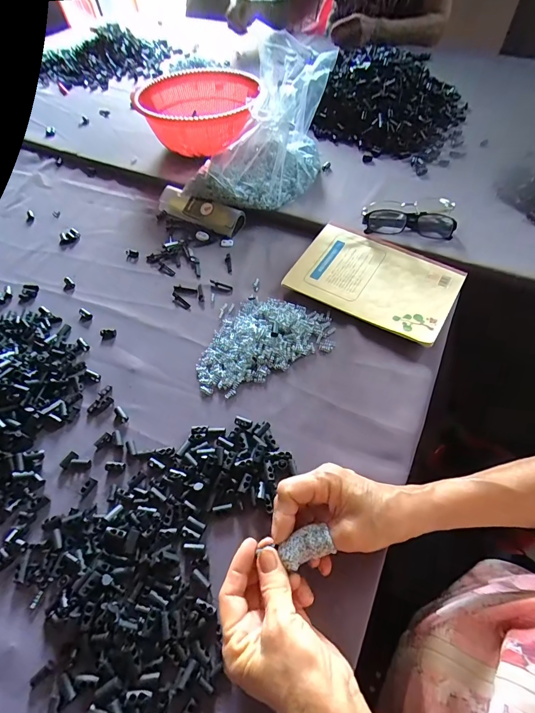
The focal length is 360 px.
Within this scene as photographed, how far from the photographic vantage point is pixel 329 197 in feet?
1.975

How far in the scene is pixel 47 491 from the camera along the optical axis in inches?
13.88

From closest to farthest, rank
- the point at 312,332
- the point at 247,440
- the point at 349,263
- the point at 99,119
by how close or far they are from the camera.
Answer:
the point at 247,440, the point at 312,332, the point at 349,263, the point at 99,119

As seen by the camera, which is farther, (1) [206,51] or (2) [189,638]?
(1) [206,51]

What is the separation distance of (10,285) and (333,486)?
21.13 inches

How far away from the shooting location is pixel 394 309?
1.498 feet

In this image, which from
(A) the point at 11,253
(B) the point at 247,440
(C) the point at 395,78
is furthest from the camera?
(C) the point at 395,78

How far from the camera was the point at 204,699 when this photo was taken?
0.260 m

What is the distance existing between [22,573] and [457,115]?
40.83 inches

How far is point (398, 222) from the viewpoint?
20.81 inches

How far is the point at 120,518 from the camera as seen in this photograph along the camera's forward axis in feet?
1.080

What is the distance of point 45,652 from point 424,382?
1.392 feet

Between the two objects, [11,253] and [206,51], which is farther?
[206,51]

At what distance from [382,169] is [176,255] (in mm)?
402

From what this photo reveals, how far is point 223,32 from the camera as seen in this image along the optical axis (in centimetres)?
111.7

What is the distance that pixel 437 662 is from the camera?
0.871 feet

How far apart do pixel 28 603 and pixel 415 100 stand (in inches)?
38.21

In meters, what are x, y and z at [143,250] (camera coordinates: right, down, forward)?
(-0.196, -0.168, 0.567)

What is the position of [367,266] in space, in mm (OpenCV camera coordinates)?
(140, -126, 501)

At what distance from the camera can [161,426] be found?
0.389 metres

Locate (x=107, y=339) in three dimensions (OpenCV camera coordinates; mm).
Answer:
(-206, -22, 463)

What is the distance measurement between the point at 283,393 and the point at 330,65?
0.498m

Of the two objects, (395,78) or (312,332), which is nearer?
(312,332)
